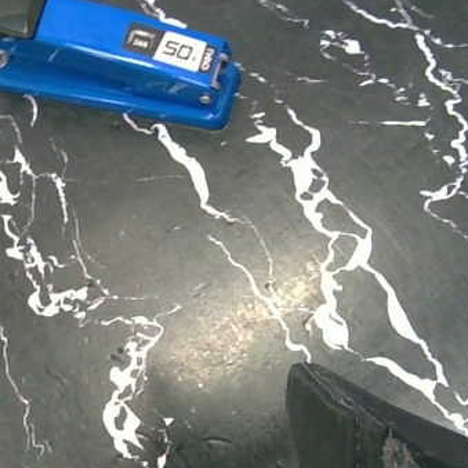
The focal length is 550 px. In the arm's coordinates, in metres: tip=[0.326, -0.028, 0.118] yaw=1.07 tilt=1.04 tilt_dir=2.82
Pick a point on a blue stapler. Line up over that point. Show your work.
Blue stapler: pixel (42, 43)
Going straight down, the gripper lands at: (196, 377)
Gap right in the picture ≈ -0.057 m
Gap up in the picture ≈ 0.144 m
Picture right, in the arm's axes = (cos(yaw), sin(yaw)) = (cos(1.07), sin(1.07)) = (0.480, 0.877)
Picture up, in the arm's axes = (-sin(yaw), cos(yaw)) = (-0.877, 0.480)
Move = gap right · picture right + gap up · picture up = -0.057 · (0.480, 0.877) + 0.144 · (-0.877, 0.480) = (-0.154, 0.019) m
Goal = tip + move = (0.326, -0.028) + (-0.154, 0.019) = (0.172, -0.009) m
Distance to move = √((-0.154)² + 0.019²) = 0.155 m
Lined up before moving (within 0.02 m)? 0.155 ≥ 0.02, so no
